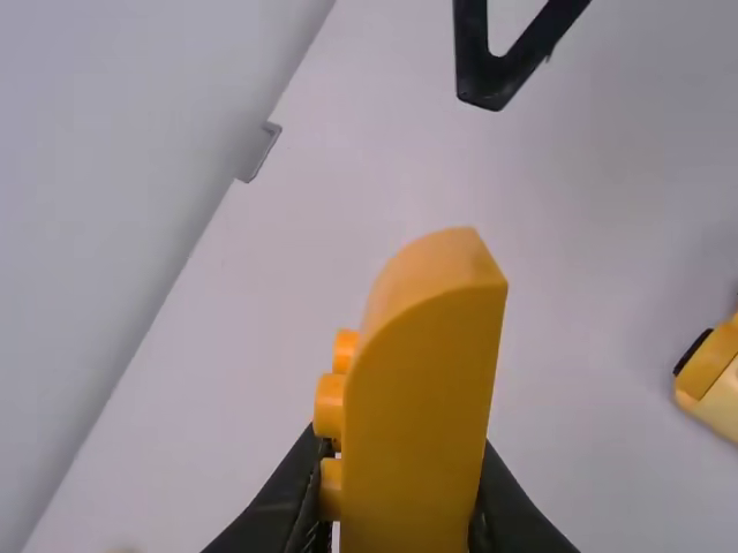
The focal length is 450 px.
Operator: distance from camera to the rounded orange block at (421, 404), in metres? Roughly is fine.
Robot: 0.06
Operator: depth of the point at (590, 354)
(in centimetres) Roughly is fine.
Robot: 24
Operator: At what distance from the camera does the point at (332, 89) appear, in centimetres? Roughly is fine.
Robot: 42
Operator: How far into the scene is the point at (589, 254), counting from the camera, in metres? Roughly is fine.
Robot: 0.25
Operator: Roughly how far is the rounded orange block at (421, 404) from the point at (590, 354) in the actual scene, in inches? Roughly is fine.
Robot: 8
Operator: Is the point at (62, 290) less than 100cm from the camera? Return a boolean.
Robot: True
